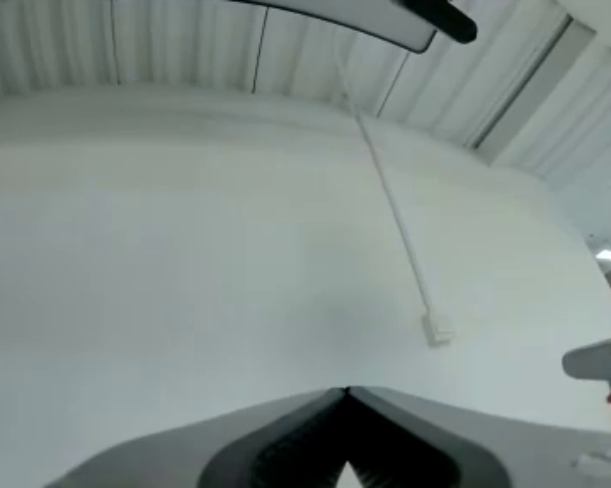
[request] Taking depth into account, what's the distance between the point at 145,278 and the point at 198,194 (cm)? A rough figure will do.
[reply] About 31cm
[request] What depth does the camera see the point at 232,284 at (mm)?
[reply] About 641mm
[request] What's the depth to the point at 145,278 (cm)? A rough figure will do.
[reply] About 60cm
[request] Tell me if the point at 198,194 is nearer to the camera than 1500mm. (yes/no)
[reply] Yes
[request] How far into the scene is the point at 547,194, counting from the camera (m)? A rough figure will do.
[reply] About 1.64m
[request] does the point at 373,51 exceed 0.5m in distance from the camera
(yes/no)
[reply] Yes
